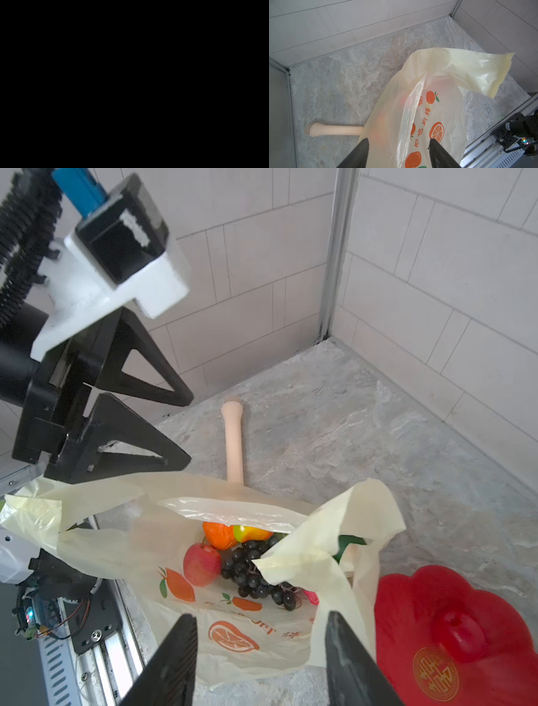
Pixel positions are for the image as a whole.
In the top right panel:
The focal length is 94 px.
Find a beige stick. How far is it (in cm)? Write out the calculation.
Location: (334, 131)
Opposite edges: (304, 130), (362, 128)
Span in pixels = √((362 − 304)² + (130 − 128)²) = 58 px
True span ≈ 22.5 cm
Distance from the camera = focal length × true span / span in pixels = 94 × 22.5 / 58 = 36.5 cm
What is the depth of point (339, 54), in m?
0.505
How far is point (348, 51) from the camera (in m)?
0.516
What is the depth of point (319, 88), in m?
0.435
